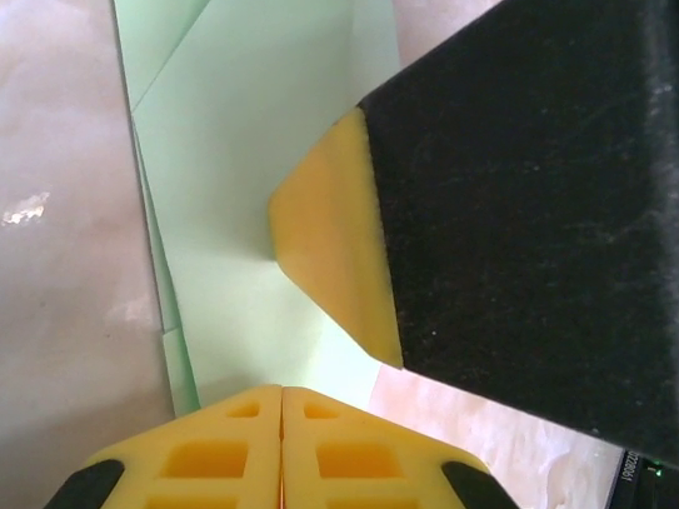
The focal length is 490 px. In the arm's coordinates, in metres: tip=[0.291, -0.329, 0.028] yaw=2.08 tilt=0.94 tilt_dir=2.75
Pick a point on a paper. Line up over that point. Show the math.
Paper: pixel (291, 39)
Where the gripper would land: (237, 397)
Error right in the image ≈ 0.014 m
Error up in the image ≈ 0.081 m
Image right, in the arm's axes = (cos(yaw), sin(yaw)) = (cos(2.08), sin(2.08)) = (-0.487, 0.873)
Image up, in the arm's axes = (-sin(yaw), cos(yaw)) = (-0.873, -0.487)
Move = error right * image right + error up * image up = 0.014 * (-0.487, 0.873) + 0.081 * (-0.873, -0.487) = (-0.078, -0.027) m
New position = tip + move = (0.291, -0.329) + (-0.078, -0.027) = (0.213, -0.356) m
Distance to move = sqrt((-0.078)^2 + (-0.027)^2) = 0.083 m
Already lined up (within 0.02 m)? 0.083 >= 0.02, so no
